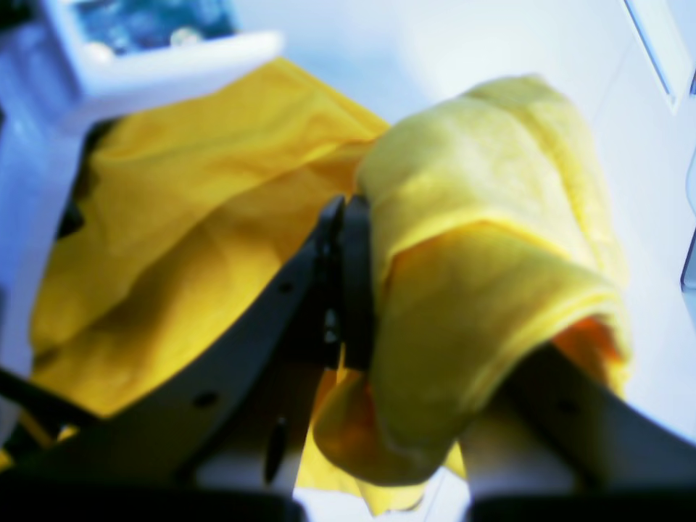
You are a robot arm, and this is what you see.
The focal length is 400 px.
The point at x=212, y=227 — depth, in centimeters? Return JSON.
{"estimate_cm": 16.9}
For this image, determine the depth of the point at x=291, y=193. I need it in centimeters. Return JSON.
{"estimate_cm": 18.3}
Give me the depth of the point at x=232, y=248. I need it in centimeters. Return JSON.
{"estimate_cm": 17.2}
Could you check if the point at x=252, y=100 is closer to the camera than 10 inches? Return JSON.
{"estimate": true}
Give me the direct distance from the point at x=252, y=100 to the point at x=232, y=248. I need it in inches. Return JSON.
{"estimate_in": 2.5}
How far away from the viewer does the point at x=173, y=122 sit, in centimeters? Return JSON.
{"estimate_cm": 16.4}
